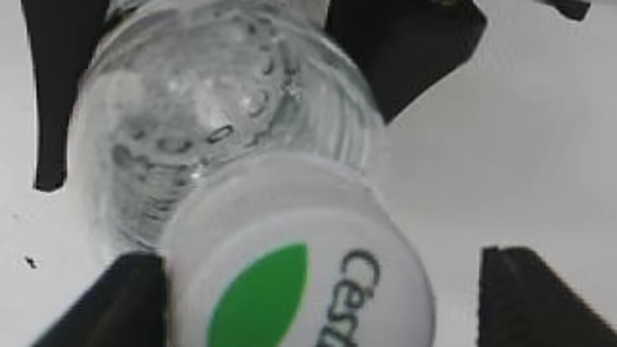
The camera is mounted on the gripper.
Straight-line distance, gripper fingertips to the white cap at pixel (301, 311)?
0.8 in
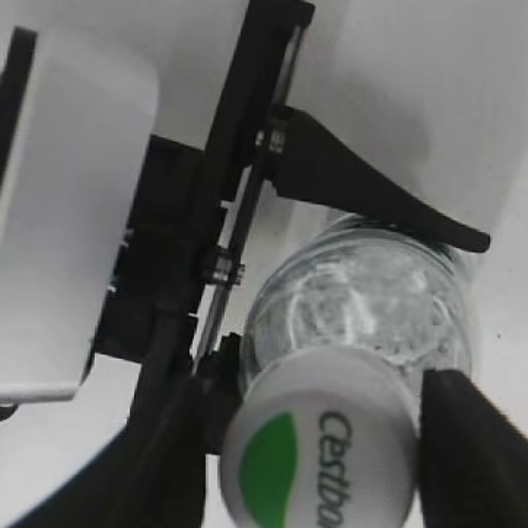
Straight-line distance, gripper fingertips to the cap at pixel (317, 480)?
0.6 in
